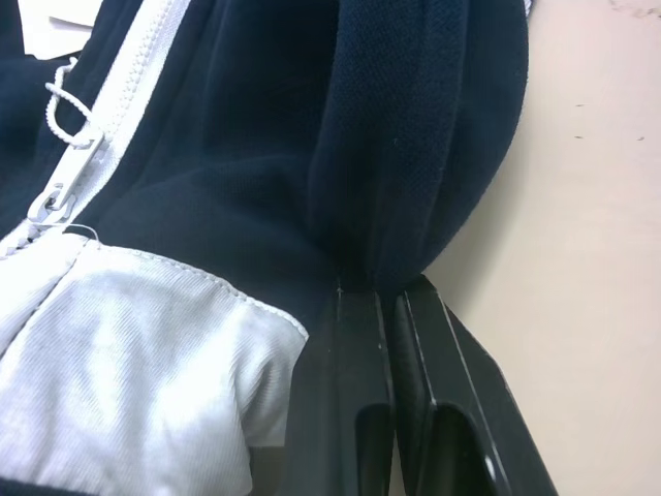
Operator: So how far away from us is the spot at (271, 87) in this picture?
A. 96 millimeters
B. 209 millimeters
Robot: A
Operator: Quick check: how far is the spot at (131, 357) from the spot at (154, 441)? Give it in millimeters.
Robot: 15 millimeters
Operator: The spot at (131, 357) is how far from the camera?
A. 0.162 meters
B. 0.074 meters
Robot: B
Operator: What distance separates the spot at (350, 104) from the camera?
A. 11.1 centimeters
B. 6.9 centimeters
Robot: B
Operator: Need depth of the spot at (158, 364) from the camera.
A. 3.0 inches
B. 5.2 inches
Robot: A
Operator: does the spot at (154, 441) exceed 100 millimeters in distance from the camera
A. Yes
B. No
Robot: B
